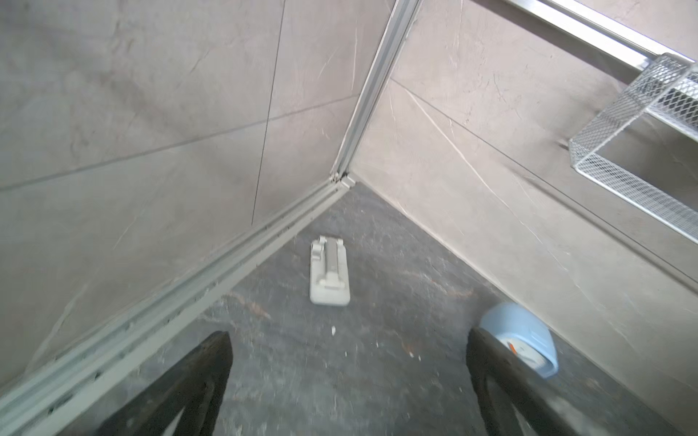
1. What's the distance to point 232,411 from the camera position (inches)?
10.6 in
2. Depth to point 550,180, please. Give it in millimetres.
451 mm
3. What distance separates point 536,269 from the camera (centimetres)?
52.8 cm
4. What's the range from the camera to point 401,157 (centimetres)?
58.5 cm
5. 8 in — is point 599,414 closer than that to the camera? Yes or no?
no
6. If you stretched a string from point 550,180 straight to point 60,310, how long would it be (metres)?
0.724 m
